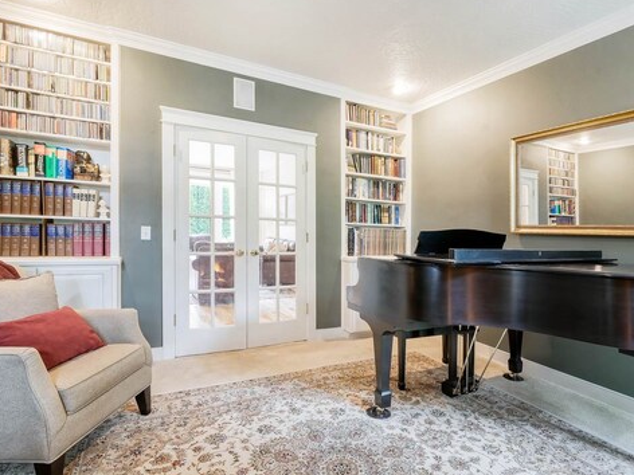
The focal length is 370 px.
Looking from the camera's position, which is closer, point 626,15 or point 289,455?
point 289,455

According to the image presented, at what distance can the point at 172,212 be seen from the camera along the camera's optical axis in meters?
3.15

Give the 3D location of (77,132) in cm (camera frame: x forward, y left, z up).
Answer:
(288, 180, 80)

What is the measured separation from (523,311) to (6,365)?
2.08 m

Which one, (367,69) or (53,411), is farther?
(367,69)

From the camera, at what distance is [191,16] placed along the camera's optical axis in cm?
267

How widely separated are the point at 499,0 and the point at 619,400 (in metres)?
2.70

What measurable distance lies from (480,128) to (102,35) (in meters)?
3.24

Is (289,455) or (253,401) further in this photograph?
(253,401)

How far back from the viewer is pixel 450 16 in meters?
2.49

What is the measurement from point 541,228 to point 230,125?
277 centimetres

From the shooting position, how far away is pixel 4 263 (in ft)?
7.24

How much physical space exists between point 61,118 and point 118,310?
1633mm

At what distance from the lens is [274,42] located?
296 cm

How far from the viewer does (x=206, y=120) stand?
3265 mm

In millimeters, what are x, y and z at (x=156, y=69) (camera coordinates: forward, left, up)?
(3112, 1315, 1389)

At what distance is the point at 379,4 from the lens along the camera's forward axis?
2.40m

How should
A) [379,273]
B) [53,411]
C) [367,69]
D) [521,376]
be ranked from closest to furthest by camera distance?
1. [53,411]
2. [379,273]
3. [521,376]
4. [367,69]

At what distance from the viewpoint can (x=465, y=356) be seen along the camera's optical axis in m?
2.64

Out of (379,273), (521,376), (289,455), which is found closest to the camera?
(289,455)

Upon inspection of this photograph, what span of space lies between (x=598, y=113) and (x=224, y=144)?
9.60 feet

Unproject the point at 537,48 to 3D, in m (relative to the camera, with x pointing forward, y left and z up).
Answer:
(2.81, -1.74, 1.48)

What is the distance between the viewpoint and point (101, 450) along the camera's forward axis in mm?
1829
